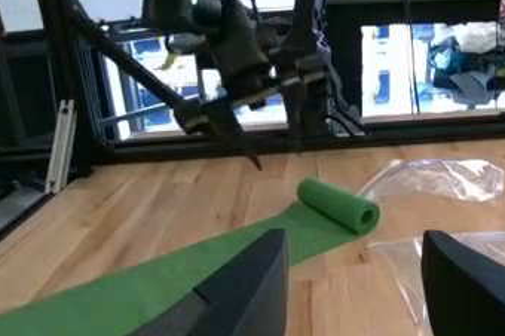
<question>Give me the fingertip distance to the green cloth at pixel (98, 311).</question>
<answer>36.3 centimeters</answer>
